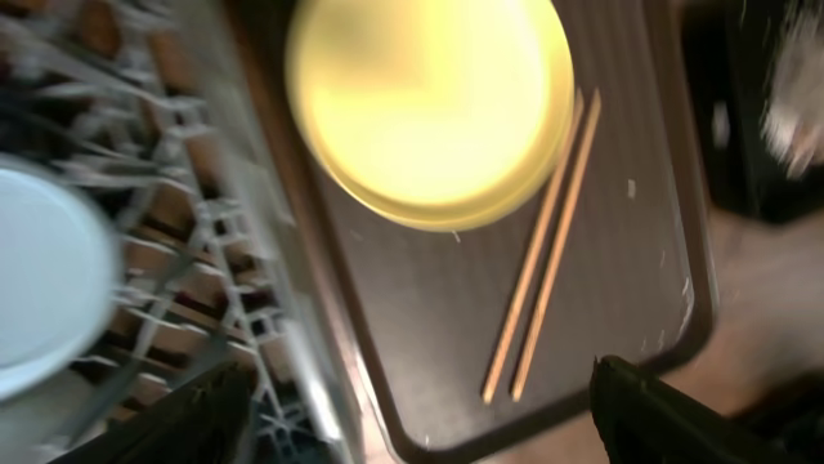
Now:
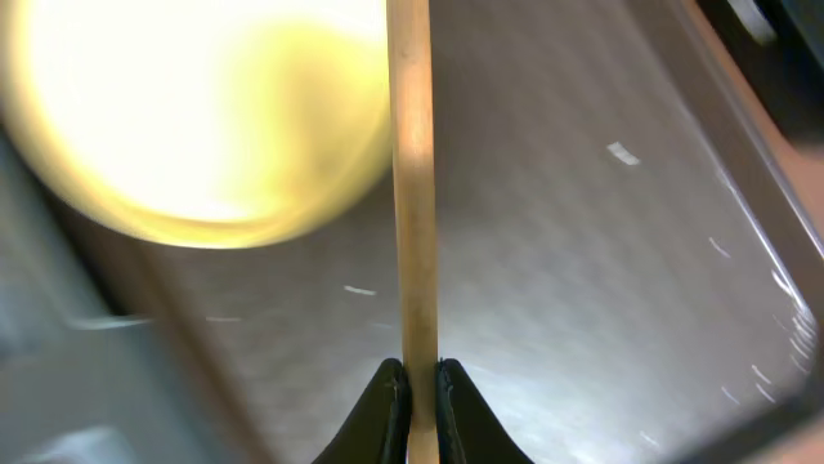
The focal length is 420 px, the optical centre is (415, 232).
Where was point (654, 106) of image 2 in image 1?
[652, 161]
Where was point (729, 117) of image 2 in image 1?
[688, 180]
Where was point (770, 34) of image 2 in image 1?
[725, 140]
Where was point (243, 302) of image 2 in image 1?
[369, 227]
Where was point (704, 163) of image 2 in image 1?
[667, 203]
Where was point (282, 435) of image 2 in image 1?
[374, 327]
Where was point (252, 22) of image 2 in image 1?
[428, 20]
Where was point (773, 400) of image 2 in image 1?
[661, 349]
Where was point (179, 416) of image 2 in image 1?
[312, 302]
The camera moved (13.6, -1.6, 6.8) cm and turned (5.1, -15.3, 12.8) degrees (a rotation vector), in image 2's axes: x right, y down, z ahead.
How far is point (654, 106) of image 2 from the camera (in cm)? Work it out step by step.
In image 1: (652, 161)
Lens distortion: small
Without the rotation = (652, 161) rotated by (-5.1, 15.3, -12.8) degrees = (799, 113)
Shift in x = 799 - 654 = 145 px
Pixels from centre = 799 - 415 = 384 px
Depth = (focal length * move right - pixels from centre * move ahead) / shift = (420 * 13.6 - 384 * 6.8) / 145 = (5712 - 2611.2) / 145 = 3100.8 / 145 = 21.4 cm
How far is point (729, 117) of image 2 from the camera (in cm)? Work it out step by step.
In image 1: (688, 180)
Lens distortion: small
Without the rotation = (688, 180) rotated by (-5.1, 15.3, -12.8) degrees = (858, 122)
Shift in x = 858 - 729 = 129 px
Pixels from centre = 858 - 415 = 443 px
Depth = (focal length * move right - pixels from centre * move ahead) / shift = (420 * 13.6 - 443 * 6.8) / 129 = (5712 - 3012.4) / 129 = 2699.6 / 129 = 20.9 cm
